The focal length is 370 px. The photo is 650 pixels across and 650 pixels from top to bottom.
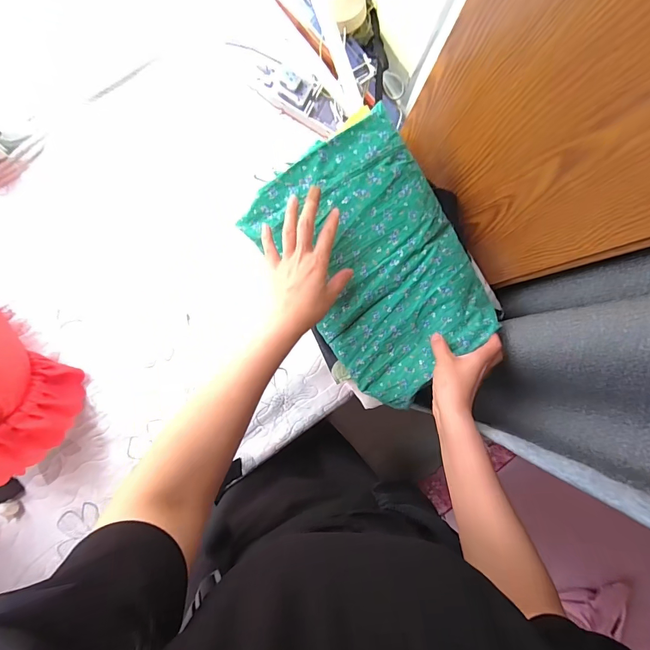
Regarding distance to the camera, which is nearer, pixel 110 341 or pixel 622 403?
pixel 622 403

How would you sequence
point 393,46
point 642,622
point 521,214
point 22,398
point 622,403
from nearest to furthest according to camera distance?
point 622,403, point 521,214, point 22,398, point 393,46, point 642,622

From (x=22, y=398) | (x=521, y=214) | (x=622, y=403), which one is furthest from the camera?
(x=22, y=398)

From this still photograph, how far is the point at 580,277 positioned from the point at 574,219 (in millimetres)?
101

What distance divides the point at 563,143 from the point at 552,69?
6.5cm

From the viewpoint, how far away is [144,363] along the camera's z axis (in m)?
0.619

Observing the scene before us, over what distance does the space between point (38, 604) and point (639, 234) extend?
0.514 meters

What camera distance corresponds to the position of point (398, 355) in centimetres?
51.9

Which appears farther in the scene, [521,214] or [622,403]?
[521,214]

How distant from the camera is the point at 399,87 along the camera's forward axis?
0.665 meters

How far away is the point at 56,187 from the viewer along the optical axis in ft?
2.063

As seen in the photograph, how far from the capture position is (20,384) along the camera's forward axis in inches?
20.95

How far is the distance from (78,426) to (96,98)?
0.508 m

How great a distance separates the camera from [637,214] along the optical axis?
33.2cm

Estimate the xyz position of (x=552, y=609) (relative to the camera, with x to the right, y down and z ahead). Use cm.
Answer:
(21.0, 26.1, 30.5)

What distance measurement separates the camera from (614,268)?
413 millimetres

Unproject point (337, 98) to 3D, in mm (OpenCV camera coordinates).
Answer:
(24, -363, 635)

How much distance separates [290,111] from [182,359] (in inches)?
17.52

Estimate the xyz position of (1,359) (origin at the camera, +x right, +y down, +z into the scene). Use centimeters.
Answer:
(-43.2, 5.0, 52.1)

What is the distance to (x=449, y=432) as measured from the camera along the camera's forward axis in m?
0.415

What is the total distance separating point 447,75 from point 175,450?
49.8 cm

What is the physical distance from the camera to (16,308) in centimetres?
61.0

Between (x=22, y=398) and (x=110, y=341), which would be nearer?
(x=22, y=398)
